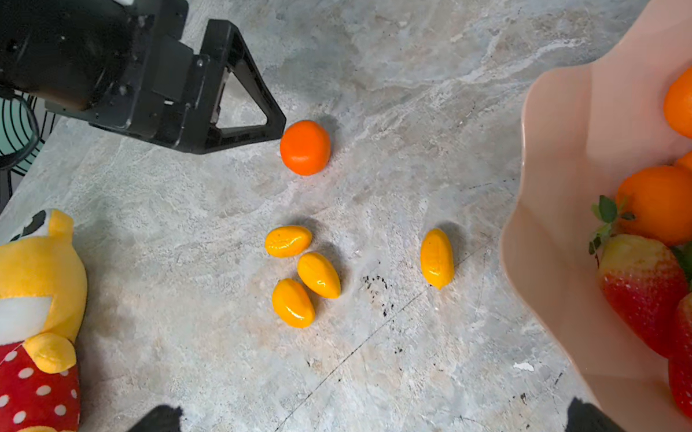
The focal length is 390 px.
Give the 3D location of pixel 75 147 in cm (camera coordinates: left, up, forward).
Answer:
(31.7, 7.6, 47.9)

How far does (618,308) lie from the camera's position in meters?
0.196

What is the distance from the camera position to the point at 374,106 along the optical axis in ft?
1.095

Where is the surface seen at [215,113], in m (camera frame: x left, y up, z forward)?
(0.068, 0.051, 0.211)

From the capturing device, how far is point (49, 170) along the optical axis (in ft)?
1.594

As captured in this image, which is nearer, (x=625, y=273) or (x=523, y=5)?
(x=625, y=273)

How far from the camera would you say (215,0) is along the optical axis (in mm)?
460

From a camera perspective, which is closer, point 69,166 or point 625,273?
point 625,273

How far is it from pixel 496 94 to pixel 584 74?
78 millimetres

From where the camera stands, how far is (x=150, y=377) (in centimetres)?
34.5

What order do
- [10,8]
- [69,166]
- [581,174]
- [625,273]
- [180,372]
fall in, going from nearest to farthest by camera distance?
[10,8] < [625,273] < [581,174] < [180,372] < [69,166]

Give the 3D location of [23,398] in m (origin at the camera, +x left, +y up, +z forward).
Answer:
(0.243, -0.129, 0.316)

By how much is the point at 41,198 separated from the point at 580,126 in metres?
0.551

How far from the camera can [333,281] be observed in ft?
0.940

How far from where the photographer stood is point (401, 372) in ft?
0.871

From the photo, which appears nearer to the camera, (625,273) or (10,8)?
(10,8)

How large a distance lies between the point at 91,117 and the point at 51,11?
4.8 cm

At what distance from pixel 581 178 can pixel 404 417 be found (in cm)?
18.0

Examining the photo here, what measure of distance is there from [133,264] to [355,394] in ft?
0.821

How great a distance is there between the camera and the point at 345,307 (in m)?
0.294

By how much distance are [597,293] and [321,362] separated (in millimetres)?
185

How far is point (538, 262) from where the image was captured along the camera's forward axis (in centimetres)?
20.4

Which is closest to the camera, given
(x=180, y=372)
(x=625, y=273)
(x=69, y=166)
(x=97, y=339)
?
(x=625, y=273)
